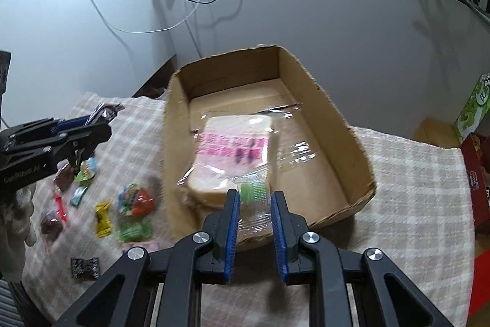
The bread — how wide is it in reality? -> 6.3 centimeters.
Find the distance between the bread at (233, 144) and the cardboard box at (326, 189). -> 10.4 centimeters.
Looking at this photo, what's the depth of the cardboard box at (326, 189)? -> 20.2 centimeters.
